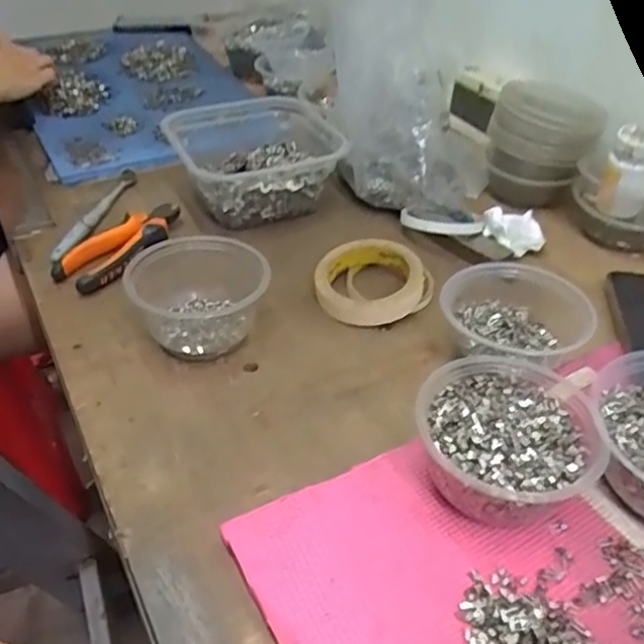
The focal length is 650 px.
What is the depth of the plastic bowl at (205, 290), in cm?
55.0
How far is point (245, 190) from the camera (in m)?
0.70
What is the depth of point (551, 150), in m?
0.67
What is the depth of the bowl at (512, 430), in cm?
43.0
